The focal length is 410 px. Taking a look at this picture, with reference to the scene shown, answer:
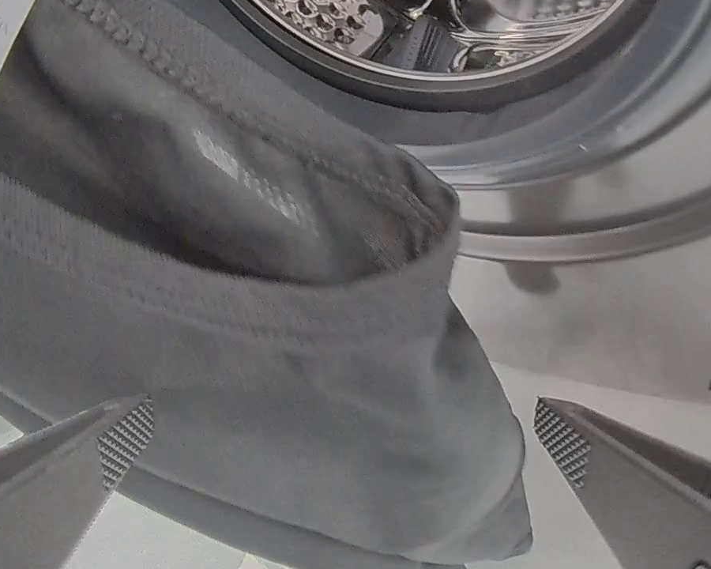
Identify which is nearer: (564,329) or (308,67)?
(308,67)

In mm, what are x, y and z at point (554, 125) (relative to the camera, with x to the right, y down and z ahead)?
(88, -66, 161)

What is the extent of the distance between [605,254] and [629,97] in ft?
0.334

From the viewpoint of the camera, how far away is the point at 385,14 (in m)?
0.438

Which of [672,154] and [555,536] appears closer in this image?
[672,154]

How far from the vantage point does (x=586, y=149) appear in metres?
0.161

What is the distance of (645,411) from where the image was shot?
350 millimetres

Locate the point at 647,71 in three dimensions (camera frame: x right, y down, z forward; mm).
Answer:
(106, -70, 116)

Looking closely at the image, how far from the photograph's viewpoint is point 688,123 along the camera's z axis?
0.410 feet

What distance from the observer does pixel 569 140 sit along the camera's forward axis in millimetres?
161

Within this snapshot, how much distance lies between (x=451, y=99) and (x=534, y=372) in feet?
1.033

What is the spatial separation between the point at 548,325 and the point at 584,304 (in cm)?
5.6

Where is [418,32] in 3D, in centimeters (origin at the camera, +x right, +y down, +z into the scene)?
(7.3, -27.4, 39.5)

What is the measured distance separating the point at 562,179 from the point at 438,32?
32.4 centimetres

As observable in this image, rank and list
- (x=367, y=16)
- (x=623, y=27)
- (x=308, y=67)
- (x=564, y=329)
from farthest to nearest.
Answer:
1. (x=367, y=16)
2. (x=564, y=329)
3. (x=308, y=67)
4. (x=623, y=27)

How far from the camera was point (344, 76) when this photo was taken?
27.5cm

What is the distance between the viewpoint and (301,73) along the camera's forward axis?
27.2 centimetres

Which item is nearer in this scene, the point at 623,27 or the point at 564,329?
the point at 623,27

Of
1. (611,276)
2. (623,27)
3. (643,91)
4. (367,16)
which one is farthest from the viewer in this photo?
(367,16)

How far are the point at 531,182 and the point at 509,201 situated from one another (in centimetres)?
2.2

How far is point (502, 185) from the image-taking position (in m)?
0.209

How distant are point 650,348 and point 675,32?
0.242 metres

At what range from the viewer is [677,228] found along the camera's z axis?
6.61 inches
